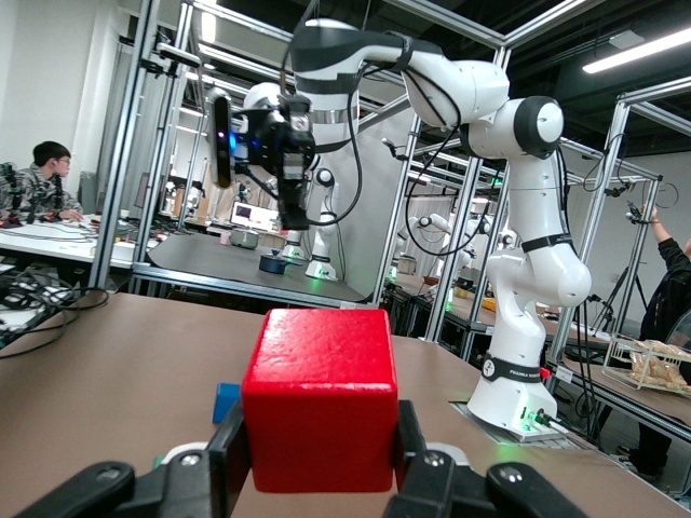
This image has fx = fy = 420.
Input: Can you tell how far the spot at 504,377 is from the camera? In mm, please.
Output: Maybe 898mm.
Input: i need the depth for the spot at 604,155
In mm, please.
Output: Looks like 1719mm.
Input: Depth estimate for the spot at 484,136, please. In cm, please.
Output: Somewhere near 83.5cm.
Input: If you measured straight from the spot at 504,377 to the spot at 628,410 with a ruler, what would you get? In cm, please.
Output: About 89.7cm.
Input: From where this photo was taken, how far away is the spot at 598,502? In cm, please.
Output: I'd estimate 69.6cm.
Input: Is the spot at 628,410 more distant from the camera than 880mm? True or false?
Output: True.
